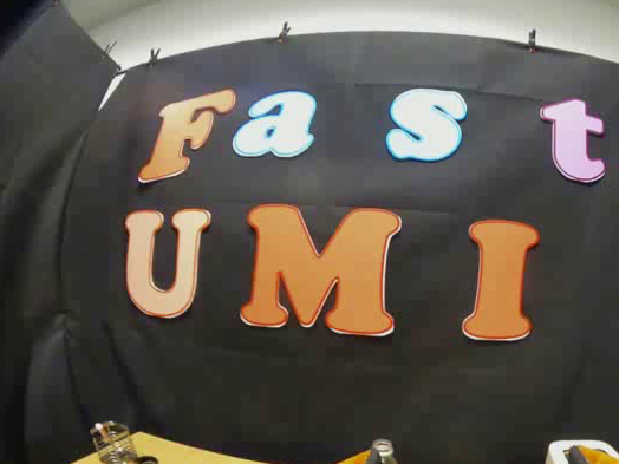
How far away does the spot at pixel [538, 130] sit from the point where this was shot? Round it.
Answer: ~32 inches
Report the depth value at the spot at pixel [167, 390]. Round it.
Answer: ~34 inches
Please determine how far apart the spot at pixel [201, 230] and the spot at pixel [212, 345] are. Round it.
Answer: ~12 inches
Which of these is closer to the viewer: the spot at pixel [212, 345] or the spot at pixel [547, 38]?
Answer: The spot at pixel [212, 345]
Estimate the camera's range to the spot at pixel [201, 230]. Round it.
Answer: ~37 inches
